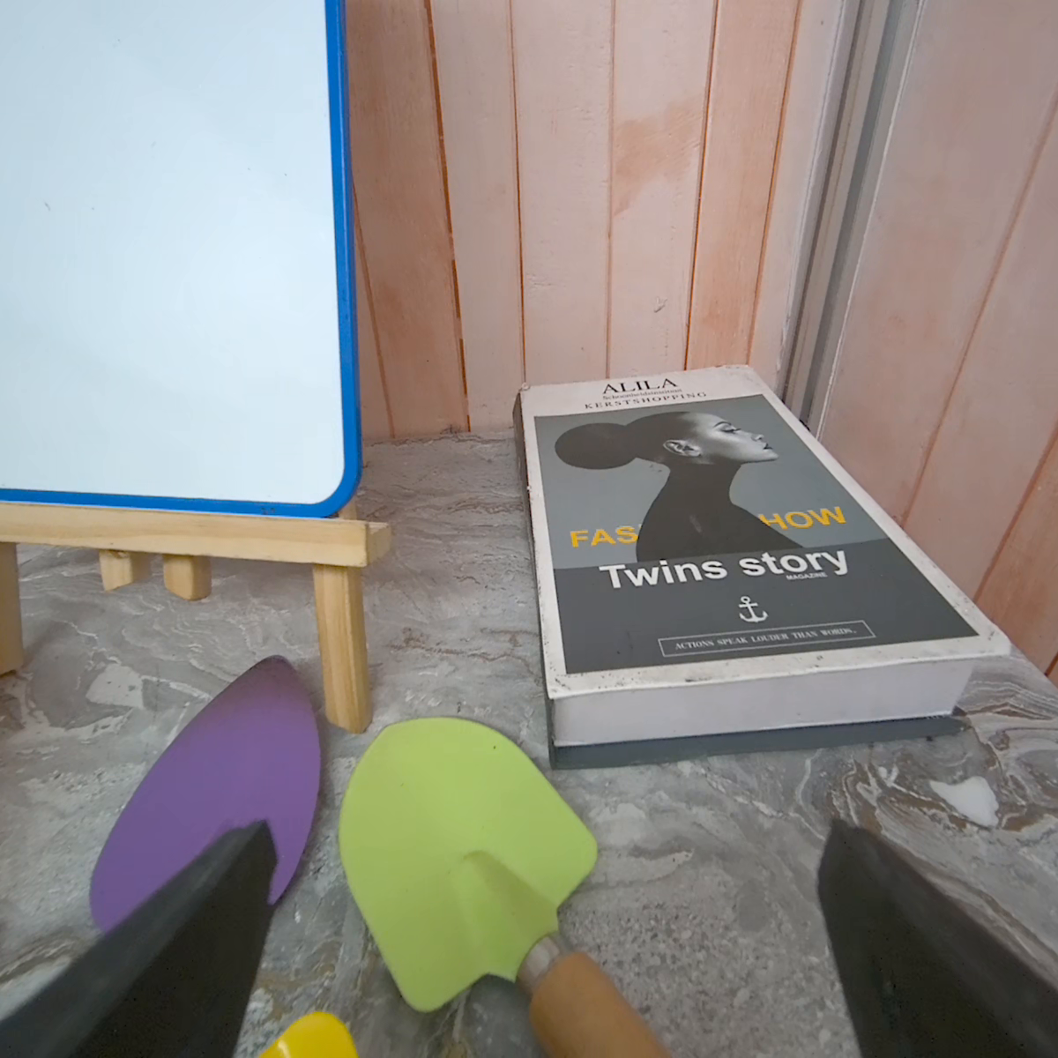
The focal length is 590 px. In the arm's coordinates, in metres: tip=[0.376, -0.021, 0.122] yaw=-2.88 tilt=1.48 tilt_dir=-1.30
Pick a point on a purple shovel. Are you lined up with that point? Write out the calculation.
Purple shovel: pixel (215, 778)
Where the gripper would land if lowered vertically: below the picture
Gap right in the picture ~ -0.136 m
Gap up in the picture ~ 0.089 m
Picture right, in the arm's axes = (cos(yaw), sin(yaw)) = (cos(-2.88), sin(-2.88)) = (-0.966, -0.259)
Picture up, in the arm's axes = (-sin(yaw), cos(yaw)) = (0.259, -0.966)
Move = gap right * picture right + gap up * picture up = -0.136 * (-0.966, -0.259) + 0.089 * (0.259, -0.966) = (0.154, -0.051) m
Target = tip + move = (0.376, -0.021) + (0.154, -0.051) = (0.530, -0.072) m
Distance to move = sqrt(0.154**2 + (-0.051)**2) = 0.162 m
Lined up (within 0.02 m)? 0.162 >= 0.02, so no
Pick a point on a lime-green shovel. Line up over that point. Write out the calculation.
Lime-green shovel: pixel (463, 853)
Where the gripper would land if lowered vertically: below the picture
Gap right in the picture ~ -0.038 m
Gap up in the picture ~ 0.064 m
Picture right, in the arm's axes = (cos(yaw), sin(yaw)) = (cos(-2.88), sin(-2.88)) = (-0.966, -0.259)
Picture up, in the arm's axes = (-sin(yaw), cos(yaw)) = (0.259, -0.966)
Move = gap right * picture right + gap up * picture up = -0.038 * (-0.966, -0.259) + 0.064 * (0.259, -0.966) = (0.053, -0.052) m
Target = tip + move = (0.376, -0.021) + (0.053, -0.052) = (0.429, -0.073) m
Distance to move = sqrt(0.053**2 + (-0.052)**2) = 0.074 m
Lined up already (within 0.02 m)? 0.074 >= 0.02, so no
